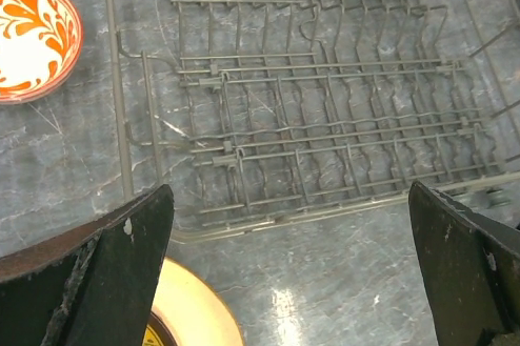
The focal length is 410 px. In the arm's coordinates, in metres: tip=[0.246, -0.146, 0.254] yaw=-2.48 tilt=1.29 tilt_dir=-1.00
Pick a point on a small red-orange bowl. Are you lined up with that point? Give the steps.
Small red-orange bowl: at (17, 26)
Going straight down, the gripper lands at: (210, 267)
Offset right in the image ≈ -0.188 m
Offset up in the image ≈ 0.197 m
Image right, in the arm's axes = (cos(yaw), sin(yaw)) = (cos(-2.48), sin(-2.48)) = (-0.789, -0.614)
Image up, in the arm's axes = (-sin(yaw), cos(yaw)) = (0.614, -0.789)
Move = offset right · image right + offset up · image up = -0.188 · (-0.789, -0.614) + 0.197 · (0.614, -0.789) = (0.269, -0.040) m
Target = tip + move = (0.246, -0.146) + (0.269, -0.040) = (0.515, -0.186) m
Distance to move = √(0.269² + (-0.040)²) = 0.272 m
Lined up (within 0.02 m)? 0.272 ≥ 0.02, so no
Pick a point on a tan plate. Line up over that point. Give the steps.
Tan plate: at (187, 310)
Going straight down, the gripper lands at: (210, 267)
Offset right in the image ≈ -0.018 m
Offset up in the image ≈ -0.036 m
Image right, in the arm's axes = (cos(yaw), sin(yaw)) = (cos(-2.48), sin(-2.48)) = (-0.789, -0.614)
Image up, in the arm's axes = (-sin(yaw), cos(yaw)) = (0.614, -0.789)
Move = offset right · image right + offset up · image up = -0.018 · (-0.789, -0.614) + (-0.036) · (0.614, -0.789) = (-0.008, 0.039) m
Target = tip + move = (0.246, -0.146) + (-0.008, 0.039) = (0.238, -0.107) m
Distance to move = √((-0.008)² + 0.039²) = 0.040 m
Already lined up (within 0.02 m)? 0.040 ≥ 0.02, so no
